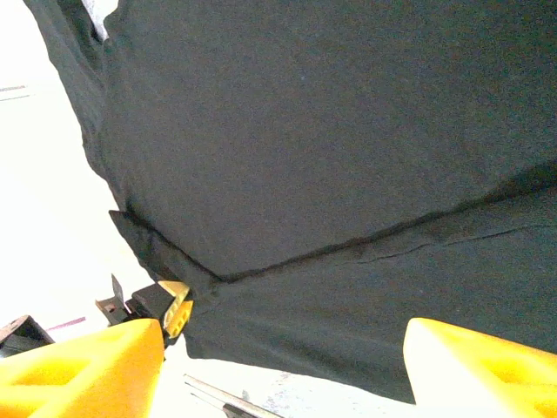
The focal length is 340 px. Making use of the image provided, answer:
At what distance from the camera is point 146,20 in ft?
0.956

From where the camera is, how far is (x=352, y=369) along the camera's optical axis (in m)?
0.291

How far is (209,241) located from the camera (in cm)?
38.3

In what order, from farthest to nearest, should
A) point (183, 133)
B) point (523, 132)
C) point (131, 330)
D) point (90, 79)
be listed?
point (90, 79), point (183, 133), point (523, 132), point (131, 330)

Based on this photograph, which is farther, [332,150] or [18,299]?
[18,299]

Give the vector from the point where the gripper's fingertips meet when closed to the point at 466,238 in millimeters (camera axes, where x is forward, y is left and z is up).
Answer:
(78, -93, 19)

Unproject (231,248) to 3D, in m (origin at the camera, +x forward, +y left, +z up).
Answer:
(0.355, 0.053, -0.044)

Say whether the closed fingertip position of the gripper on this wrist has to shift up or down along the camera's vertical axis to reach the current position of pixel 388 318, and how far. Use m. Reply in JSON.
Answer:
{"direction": "down", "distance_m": 0.042}

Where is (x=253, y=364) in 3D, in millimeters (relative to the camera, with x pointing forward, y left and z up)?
(442, 37, -206)

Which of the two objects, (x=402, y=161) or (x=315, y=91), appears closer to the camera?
(x=402, y=161)

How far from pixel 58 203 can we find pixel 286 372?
622 mm

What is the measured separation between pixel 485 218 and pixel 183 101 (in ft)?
0.832

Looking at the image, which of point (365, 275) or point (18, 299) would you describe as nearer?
point (365, 275)

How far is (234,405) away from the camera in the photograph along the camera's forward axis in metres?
0.582

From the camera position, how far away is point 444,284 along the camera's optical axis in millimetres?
192

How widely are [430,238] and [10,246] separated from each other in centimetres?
77.8

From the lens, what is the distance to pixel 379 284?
8.98 inches

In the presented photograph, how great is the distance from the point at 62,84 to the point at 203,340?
0.459 metres

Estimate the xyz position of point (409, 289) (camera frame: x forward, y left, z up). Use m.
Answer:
(0.212, -0.080, -0.052)

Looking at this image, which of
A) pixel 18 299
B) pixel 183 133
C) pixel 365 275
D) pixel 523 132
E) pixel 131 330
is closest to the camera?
pixel 131 330

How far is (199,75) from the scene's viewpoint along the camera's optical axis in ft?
0.889

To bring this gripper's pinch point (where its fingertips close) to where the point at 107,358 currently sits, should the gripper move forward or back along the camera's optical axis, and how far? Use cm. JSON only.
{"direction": "back", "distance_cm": 2.5}

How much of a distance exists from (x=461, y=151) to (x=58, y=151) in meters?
0.825

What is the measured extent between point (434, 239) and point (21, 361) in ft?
0.589

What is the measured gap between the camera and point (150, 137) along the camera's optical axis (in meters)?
0.378

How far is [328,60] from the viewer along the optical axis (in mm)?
186

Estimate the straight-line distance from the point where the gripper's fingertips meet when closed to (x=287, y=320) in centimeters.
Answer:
25.3
